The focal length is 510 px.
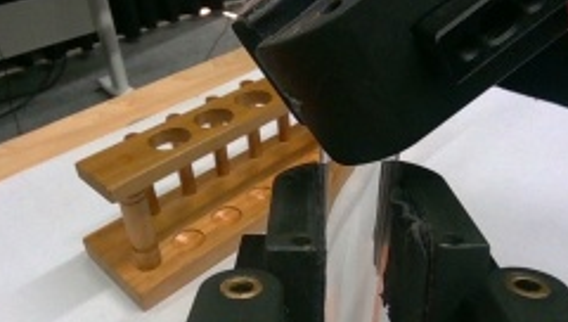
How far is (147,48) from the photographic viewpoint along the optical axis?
230.3 centimetres

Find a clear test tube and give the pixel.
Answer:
(351,297)

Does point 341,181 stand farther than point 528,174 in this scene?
No

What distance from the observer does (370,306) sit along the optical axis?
0.087m

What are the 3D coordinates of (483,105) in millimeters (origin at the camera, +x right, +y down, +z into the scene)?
(184, -51, 466)

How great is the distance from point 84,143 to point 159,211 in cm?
18.7

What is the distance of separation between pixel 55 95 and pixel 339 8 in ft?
6.799

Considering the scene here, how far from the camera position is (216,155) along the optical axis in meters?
0.357

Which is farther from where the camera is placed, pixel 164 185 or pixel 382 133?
pixel 164 185

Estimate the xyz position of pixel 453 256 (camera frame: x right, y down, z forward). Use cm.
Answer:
(2.4, 1.3, 7.0)

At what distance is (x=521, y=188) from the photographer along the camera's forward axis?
0.364 meters

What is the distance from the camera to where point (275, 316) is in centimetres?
6.4

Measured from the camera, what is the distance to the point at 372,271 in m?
0.084

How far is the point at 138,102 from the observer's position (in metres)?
0.544

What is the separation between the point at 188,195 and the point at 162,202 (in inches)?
0.70

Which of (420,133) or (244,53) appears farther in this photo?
(244,53)

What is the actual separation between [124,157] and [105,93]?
180.8 centimetres

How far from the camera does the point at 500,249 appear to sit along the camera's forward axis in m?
0.313
